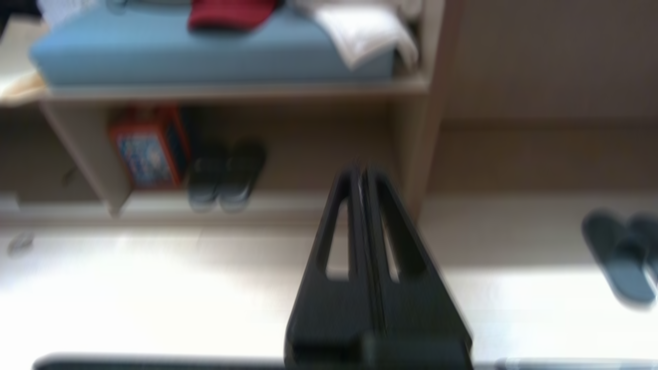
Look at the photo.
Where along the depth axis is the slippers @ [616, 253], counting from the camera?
From the look of it, the slippers @ [616, 253] are 33.6 inches from the camera.
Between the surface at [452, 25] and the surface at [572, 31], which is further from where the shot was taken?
Between the surface at [572, 31] and the surface at [452, 25], the greater distance from the camera belongs to the surface at [572, 31].
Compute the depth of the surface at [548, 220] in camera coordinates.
Looking through the camera, the surface at [548, 220] is about 38.0 inches away.
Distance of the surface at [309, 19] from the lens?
The surface at [309, 19] is at a depth of 27.2 inches.
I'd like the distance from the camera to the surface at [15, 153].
From the lens, the surface at [15, 153] is about 45.2 inches away.
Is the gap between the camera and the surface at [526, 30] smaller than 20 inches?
no
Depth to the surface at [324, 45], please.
Looking through the camera, the surface at [324, 45] is about 25.6 inches away.
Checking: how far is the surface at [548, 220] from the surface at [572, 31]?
distance from the surface at [548, 220] to the surface at [572, 31] is roughly 24.6 inches
